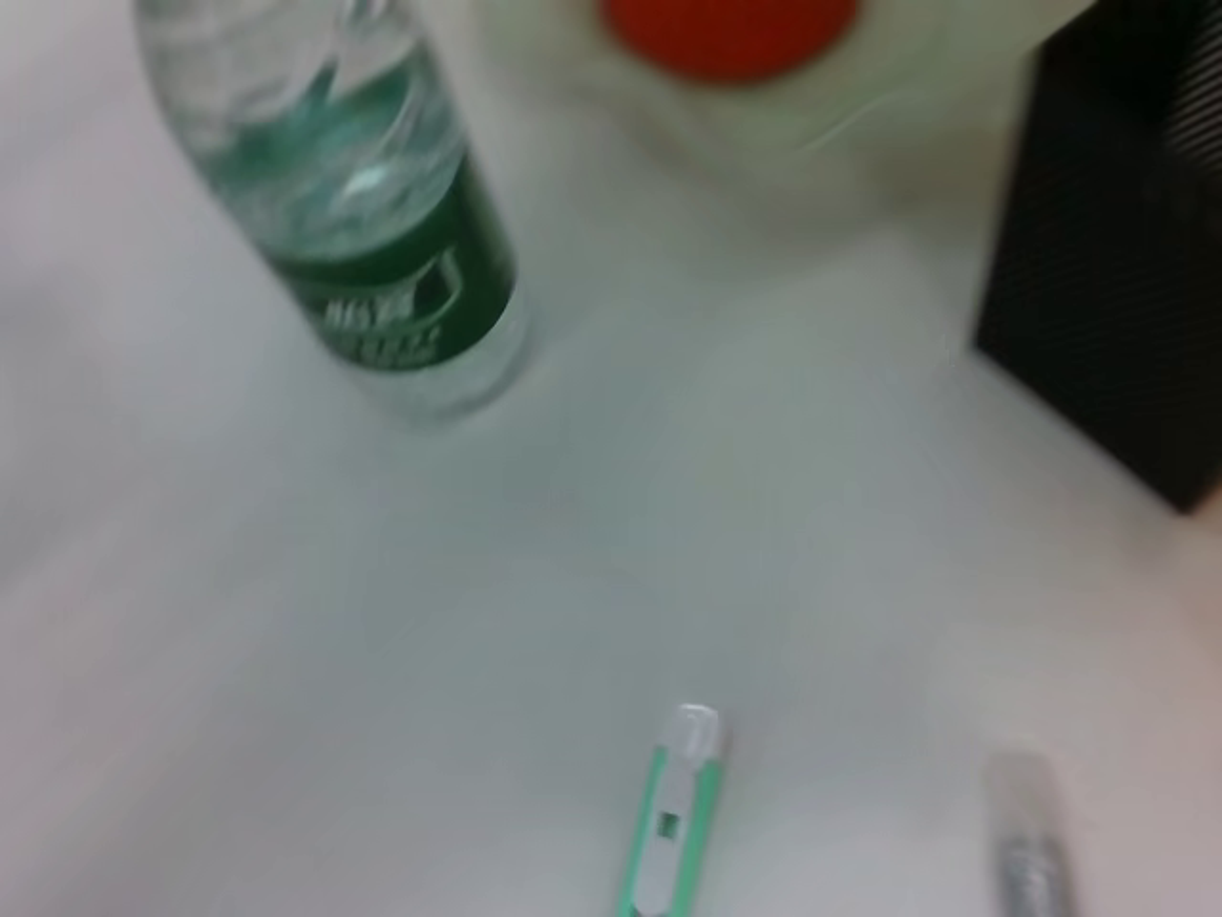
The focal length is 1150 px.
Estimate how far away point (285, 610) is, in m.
0.306
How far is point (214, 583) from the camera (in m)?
0.313
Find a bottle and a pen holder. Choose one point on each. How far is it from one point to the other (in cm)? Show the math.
Bottle: at (373, 230), depth ≈ 25.7 cm
Pen holder: at (1127, 268), depth ≈ 24.3 cm
Offset across the image ≈ 16.0 cm
Depth offset = 25.7 - 24.3 = 1.4 cm
Straight-line distance = sqrt(offset across the image^2 + depth offset^2) = sqrt(16.0^2 + 1.4^2) = 16.1 cm
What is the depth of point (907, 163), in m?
0.345
